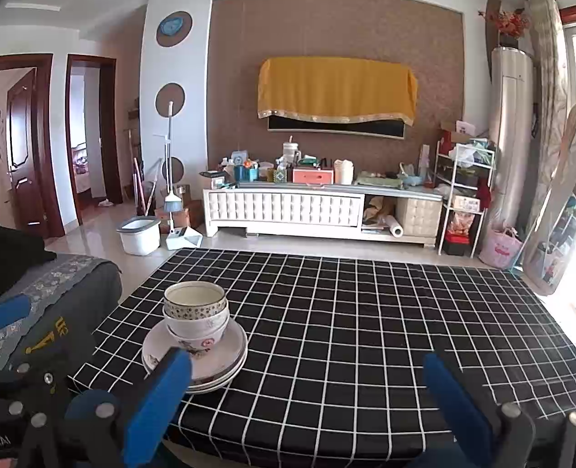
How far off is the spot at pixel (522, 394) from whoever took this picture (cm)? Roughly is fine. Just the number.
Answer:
29
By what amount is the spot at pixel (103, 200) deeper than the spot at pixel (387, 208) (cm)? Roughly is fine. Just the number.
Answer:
119
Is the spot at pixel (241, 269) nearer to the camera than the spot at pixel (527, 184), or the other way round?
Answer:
spot at pixel (241, 269)
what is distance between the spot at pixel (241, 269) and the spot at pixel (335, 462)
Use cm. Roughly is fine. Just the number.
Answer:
53
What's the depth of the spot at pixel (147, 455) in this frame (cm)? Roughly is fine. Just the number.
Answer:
6
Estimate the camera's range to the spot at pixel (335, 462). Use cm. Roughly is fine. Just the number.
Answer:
27
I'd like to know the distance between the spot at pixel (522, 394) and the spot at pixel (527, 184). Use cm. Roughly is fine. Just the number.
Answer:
196
